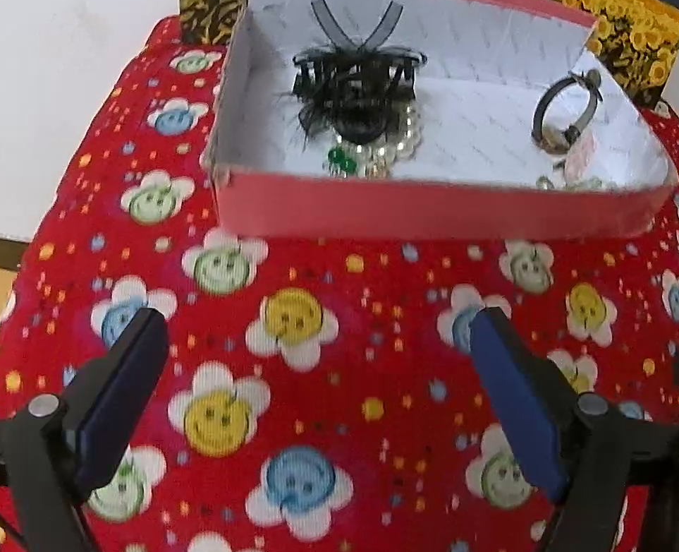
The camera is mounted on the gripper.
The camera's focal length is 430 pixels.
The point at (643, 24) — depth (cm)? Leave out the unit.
28.6

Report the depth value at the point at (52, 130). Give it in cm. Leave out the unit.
44.5

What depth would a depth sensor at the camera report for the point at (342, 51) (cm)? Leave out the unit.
23.5

